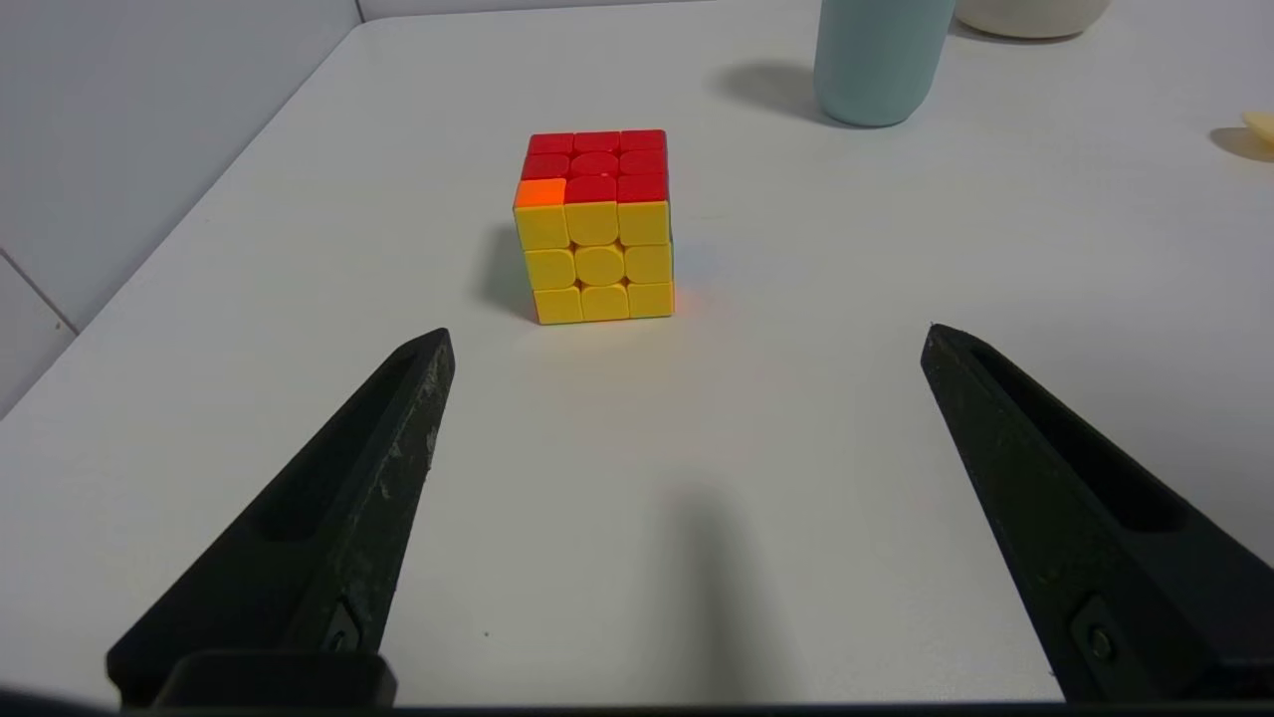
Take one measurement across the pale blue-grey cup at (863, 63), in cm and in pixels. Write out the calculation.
Physical size ≈ 6.5 cm
Opposite edges: (815, 63), (937, 63)
Apparent size = 937 - 815 = 122 px
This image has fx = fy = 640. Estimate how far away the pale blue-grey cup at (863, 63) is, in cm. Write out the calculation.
Depth = focal length * physical size / apparent size = 640 * 6.5 / 122 = 34.1 cm
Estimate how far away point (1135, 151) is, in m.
0.335
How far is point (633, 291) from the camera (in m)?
0.253
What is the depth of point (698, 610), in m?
0.178
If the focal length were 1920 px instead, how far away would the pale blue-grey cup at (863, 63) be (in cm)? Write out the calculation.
Depth = focal length * physical size / apparent size = 1920 * 6.5 / 122 = 102.3 cm
